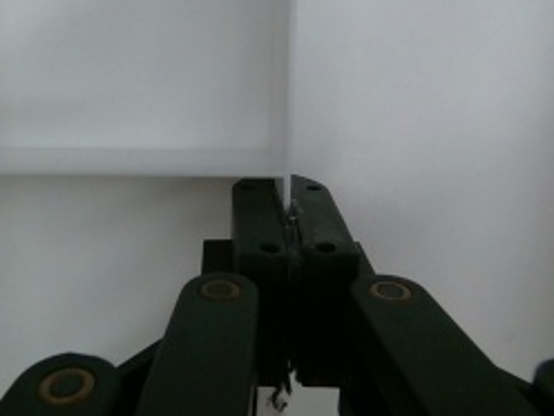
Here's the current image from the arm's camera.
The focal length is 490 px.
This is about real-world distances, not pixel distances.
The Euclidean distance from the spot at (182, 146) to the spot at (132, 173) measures four centimetres.
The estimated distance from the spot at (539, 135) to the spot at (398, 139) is five centimetres.
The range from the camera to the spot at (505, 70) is seventeen centimetres.
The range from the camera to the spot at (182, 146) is sixteen centimetres.
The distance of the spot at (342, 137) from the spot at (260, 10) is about five centimetres.
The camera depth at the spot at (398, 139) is seventeen centimetres.
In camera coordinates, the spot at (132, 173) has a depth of twelve centimetres.
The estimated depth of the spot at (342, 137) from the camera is seventeen centimetres.
